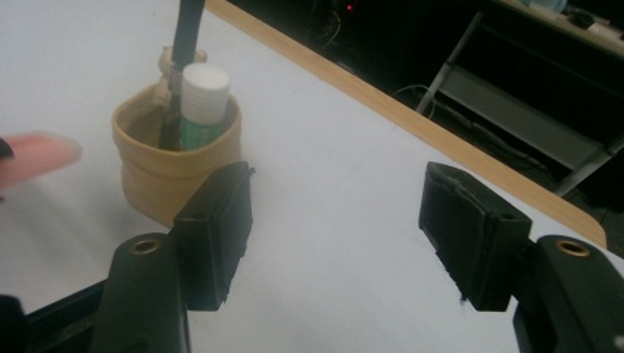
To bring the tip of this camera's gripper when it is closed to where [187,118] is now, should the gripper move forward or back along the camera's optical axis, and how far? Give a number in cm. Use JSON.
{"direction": "forward", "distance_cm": 7.3}

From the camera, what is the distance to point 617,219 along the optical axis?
166.6 centimetres

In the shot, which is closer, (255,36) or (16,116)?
(16,116)

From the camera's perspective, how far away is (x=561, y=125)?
138.8cm

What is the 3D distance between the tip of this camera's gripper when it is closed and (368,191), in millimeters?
197

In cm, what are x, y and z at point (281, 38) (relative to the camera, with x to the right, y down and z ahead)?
(-4.9, -22.6, 52.5)

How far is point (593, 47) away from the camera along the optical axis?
83.3 centimetres

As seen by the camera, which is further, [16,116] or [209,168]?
[16,116]

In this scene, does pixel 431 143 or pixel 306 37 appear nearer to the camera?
pixel 431 143

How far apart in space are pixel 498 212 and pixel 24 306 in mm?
227

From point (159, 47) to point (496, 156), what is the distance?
1847 millimetres

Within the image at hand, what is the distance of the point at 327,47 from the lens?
73.97 inches

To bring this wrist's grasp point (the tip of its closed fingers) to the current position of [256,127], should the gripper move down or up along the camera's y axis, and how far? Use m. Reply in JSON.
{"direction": "up", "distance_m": 0.056}

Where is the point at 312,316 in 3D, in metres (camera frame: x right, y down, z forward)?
(0.001, 0.092, 0.208)

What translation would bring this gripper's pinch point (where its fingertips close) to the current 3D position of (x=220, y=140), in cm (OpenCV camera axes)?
(-6.2, -2.7, 7.3)

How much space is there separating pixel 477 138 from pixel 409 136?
1.69m

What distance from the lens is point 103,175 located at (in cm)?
23.8

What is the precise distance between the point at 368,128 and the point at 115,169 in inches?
10.29

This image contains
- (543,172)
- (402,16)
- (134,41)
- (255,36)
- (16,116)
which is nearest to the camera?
(16,116)

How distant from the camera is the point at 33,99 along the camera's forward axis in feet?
0.89

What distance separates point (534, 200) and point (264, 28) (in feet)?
1.55

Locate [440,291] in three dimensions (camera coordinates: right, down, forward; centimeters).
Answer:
(10.1, 9.0, 24.8)

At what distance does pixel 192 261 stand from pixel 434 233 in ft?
0.21

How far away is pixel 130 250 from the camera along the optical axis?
2.50 inches

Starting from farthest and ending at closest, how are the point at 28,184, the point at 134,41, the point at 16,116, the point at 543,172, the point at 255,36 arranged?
the point at 543,172
the point at 255,36
the point at 134,41
the point at 16,116
the point at 28,184

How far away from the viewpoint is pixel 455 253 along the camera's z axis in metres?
0.08

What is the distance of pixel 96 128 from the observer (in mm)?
267
